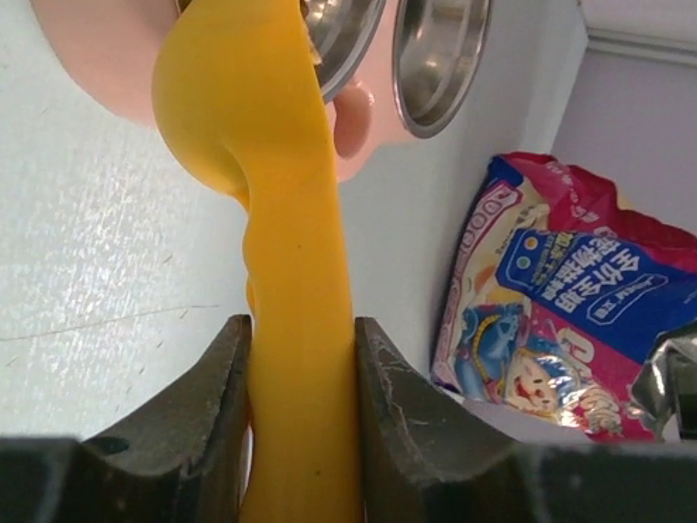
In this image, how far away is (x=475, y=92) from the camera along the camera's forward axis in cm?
57.7

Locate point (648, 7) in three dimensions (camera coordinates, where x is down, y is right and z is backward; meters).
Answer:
(-0.332, 0.391, -0.803)

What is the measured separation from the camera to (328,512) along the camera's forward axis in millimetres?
104

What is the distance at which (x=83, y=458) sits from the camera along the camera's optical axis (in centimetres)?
3.8

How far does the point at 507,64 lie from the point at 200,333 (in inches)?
17.97

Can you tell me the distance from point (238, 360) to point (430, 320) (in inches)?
23.59

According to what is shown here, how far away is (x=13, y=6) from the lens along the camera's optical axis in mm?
187

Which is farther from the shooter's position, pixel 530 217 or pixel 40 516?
pixel 530 217

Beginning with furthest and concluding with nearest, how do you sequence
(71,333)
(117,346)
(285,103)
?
(117,346), (71,333), (285,103)

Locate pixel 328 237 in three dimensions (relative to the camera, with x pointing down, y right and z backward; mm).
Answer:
(-5, -5, -135)

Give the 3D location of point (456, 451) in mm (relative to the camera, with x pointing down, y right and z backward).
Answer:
(22, 12, -71)

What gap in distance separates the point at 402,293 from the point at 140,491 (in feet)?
1.799

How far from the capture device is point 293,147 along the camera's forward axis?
0.144m

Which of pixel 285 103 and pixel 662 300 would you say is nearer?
pixel 285 103

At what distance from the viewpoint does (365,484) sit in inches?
4.17

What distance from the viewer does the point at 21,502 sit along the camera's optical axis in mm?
32

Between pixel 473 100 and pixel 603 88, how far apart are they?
51.2cm

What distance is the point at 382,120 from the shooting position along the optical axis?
319 mm

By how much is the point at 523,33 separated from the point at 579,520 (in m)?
0.684

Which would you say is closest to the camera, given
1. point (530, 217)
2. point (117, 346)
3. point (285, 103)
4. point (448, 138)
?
point (285, 103)

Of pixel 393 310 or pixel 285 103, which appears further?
pixel 393 310

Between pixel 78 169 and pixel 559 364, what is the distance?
0.443m

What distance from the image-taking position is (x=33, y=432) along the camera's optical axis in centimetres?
25.3
